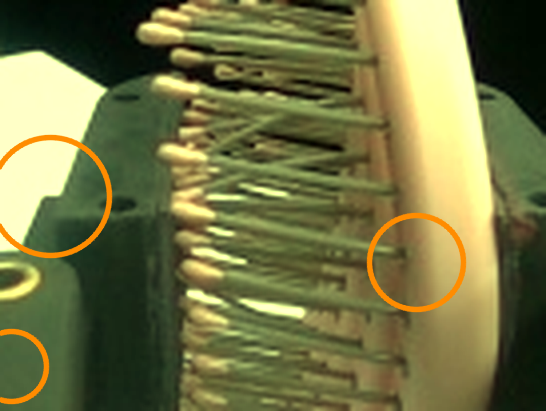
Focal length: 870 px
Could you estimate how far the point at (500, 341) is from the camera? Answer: Depth: 9 centimetres.
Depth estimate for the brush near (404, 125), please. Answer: Maybe 8 centimetres.
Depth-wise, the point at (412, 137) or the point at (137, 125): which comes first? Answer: It's the point at (412, 137).
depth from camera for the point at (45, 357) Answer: Looks like 7 centimetres.
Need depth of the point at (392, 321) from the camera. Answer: The depth is 9 centimetres.
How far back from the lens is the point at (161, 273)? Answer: Somewhere near 8 centimetres.
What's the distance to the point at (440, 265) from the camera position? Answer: It's 8 centimetres away.
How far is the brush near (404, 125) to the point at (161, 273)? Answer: Straight line: 3 centimetres.
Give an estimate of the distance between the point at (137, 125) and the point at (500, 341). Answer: About 5 centimetres, straight-line.
